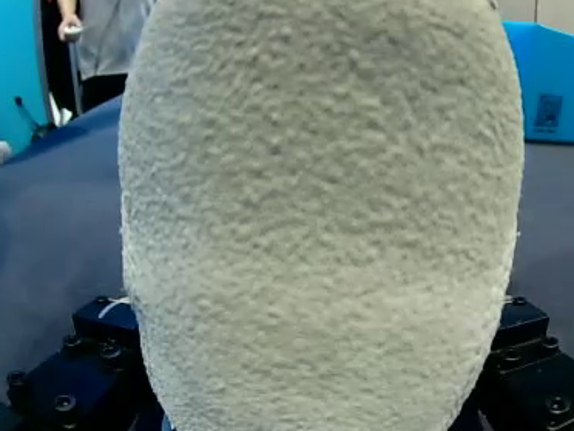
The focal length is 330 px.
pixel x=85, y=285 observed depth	15 centimetres.
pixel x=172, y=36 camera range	4 centimetres.
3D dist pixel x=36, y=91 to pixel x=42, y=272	270 centimetres.
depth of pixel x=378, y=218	4 centimetres.
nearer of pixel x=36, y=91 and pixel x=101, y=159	Pixel x=101, y=159.
